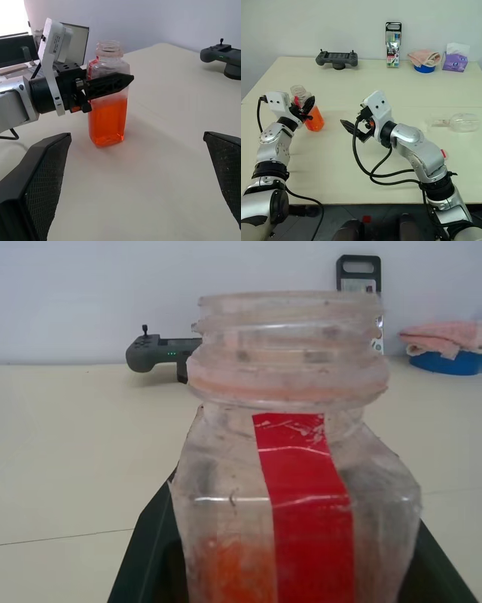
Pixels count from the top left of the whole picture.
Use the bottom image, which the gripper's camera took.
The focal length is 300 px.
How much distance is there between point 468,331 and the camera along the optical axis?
494 millimetres

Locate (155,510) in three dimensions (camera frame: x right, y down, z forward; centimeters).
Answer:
(-2.0, 2.0, 6.9)

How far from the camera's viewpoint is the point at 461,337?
491 millimetres

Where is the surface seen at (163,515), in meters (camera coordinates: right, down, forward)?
(-0.018, 0.021, 0.067)

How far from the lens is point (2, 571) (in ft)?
0.574

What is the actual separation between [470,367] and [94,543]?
0.623 meters

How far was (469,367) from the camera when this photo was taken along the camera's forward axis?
51.7cm

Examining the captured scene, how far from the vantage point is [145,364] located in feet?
1.361

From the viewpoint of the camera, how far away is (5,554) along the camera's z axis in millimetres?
185

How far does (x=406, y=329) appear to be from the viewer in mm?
556

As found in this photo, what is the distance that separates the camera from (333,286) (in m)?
0.547

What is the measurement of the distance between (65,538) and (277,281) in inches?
19.75

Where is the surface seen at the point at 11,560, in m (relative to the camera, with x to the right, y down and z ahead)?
(-0.143, 0.085, 0.182)

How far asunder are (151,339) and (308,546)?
435 millimetres

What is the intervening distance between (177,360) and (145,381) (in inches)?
2.59

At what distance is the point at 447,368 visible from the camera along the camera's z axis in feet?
1.724
